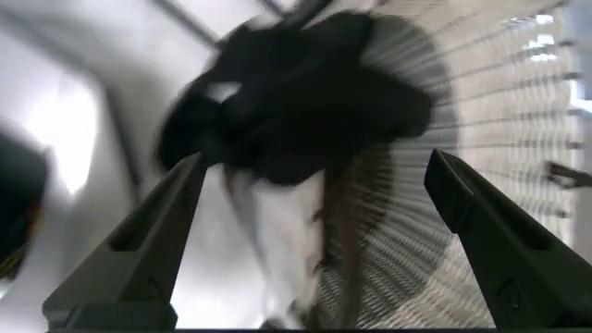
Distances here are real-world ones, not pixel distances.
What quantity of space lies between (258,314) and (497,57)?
0.66 meters

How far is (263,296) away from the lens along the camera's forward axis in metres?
0.69

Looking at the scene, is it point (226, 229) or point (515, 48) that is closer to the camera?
point (515, 48)

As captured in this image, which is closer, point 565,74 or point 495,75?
point 565,74

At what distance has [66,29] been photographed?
1.706ft

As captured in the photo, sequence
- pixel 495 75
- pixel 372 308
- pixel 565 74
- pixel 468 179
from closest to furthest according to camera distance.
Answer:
pixel 468 179, pixel 565 74, pixel 495 75, pixel 372 308

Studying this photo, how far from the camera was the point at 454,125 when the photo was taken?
44.9 cm

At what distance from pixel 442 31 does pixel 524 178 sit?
214mm

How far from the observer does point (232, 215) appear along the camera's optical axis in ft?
2.16

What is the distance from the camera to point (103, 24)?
537 mm

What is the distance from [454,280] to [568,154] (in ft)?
0.71

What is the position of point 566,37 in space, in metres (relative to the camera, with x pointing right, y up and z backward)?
(0.275, 0.128, -0.299)

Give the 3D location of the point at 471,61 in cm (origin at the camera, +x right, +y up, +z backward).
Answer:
(23.4, 13.6, -39.2)

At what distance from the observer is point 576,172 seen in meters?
0.32

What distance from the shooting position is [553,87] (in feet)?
1.06

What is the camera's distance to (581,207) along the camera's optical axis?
314 mm

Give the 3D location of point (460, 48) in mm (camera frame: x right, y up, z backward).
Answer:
(222, 154, -395)

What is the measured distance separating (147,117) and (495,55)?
57.2 cm

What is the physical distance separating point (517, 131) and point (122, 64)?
2.091 feet

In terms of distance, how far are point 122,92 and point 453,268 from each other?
635 millimetres

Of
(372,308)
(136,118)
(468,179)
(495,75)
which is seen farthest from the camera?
(136,118)

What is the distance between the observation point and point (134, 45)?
558mm
